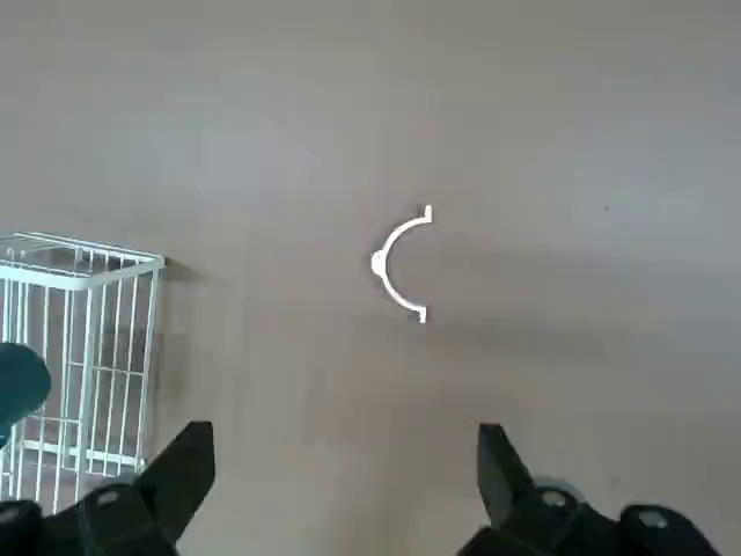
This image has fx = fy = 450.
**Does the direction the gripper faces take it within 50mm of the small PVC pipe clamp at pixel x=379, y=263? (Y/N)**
Y

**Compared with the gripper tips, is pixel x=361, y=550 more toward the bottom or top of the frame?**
Pixel x=361, y=550 is nearer the bottom of the frame than the gripper tips.

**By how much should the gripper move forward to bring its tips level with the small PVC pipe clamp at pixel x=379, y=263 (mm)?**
Along the tool axis, the small PVC pipe clamp at pixel x=379, y=263 sits beyond the tool tip by 440mm.

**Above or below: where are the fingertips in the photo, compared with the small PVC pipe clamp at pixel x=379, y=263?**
In the photo, the fingertips are below the small PVC pipe clamp at pixel x=379, y=263.

